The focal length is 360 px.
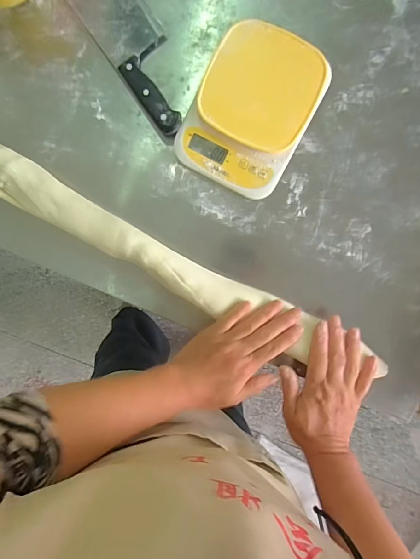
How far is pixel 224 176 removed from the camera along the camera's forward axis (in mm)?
483

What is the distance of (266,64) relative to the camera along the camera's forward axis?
17.55 inches

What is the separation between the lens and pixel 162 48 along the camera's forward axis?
0.484m

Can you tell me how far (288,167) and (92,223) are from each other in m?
0.269

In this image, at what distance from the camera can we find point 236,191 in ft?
1.605

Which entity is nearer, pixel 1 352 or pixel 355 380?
pixel 355 380

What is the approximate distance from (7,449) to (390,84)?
23.26 inches

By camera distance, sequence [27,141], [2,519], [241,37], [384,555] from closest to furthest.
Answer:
[2,519], [384,555], [241,37], [27,141]

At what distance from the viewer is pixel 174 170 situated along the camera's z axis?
499 mm

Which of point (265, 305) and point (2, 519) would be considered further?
point (265, 305)

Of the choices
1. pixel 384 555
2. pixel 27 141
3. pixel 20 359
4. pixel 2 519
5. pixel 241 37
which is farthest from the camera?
pixel 20 359

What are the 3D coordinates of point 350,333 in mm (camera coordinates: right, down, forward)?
(182, 71, 467)

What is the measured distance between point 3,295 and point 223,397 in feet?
3.691

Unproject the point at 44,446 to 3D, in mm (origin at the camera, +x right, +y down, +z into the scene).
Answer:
(-143, 145, 312)

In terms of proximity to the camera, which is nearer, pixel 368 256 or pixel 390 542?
pixel 390 542

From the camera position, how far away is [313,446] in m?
0.437

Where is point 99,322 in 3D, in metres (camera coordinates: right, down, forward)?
(-0.403, 0.155, 1.311)

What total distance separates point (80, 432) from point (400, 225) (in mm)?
470

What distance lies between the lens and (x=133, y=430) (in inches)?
15.79

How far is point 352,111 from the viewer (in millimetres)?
478

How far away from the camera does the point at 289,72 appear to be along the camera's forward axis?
1.461 ft

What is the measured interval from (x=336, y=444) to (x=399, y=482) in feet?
3.691

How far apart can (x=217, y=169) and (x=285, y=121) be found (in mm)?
104
